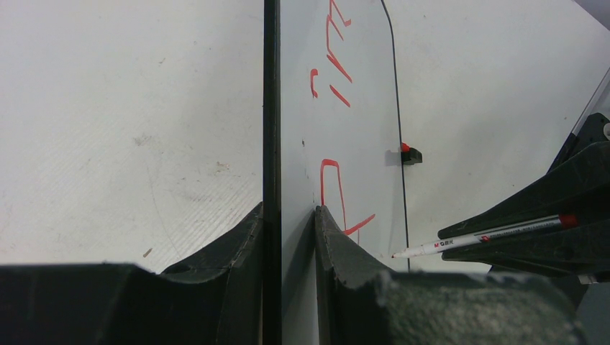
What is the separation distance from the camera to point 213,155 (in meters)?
0.370

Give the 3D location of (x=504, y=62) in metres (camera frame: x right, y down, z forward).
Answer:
(0.306, -0.173, 0.467)

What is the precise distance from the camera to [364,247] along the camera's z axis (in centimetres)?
21.4

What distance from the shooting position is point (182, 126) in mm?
371

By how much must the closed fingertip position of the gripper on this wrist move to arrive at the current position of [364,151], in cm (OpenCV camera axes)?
(5.2, -3.6, 9.1)

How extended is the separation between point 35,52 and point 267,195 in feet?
1.362

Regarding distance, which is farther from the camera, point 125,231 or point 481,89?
point 481,89

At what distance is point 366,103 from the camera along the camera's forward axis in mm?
262

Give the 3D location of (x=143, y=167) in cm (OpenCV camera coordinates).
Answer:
(-18.3, -1.0, 35.5)

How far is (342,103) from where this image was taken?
0.203 metres

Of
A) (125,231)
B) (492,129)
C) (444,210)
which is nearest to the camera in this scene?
(125,231)

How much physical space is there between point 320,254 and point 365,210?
0.133 meters

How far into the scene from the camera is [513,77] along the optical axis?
465mm

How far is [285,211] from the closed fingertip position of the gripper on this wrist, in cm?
2.7

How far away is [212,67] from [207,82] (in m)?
0.020

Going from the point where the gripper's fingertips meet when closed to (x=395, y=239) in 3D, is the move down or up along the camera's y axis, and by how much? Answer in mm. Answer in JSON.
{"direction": "down", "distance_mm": 46}

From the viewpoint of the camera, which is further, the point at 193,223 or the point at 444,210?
the point at 444,210

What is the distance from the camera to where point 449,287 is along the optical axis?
0.109ft

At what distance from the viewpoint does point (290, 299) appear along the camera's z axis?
0.116 meters

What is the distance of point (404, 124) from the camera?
1.382 feet

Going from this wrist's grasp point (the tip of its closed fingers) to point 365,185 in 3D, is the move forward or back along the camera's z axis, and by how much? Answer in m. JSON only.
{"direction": "forward", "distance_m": 0.081}

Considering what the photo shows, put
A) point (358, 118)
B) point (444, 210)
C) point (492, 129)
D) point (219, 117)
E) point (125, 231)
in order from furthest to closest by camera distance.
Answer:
point (492, 129)
point (444, 210)
point (219, 117)
point (125, 231)
point (358, 118)

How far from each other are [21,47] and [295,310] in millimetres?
452

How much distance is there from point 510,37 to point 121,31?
1.823 feet

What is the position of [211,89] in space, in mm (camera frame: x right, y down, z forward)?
(-114, -108, 384)
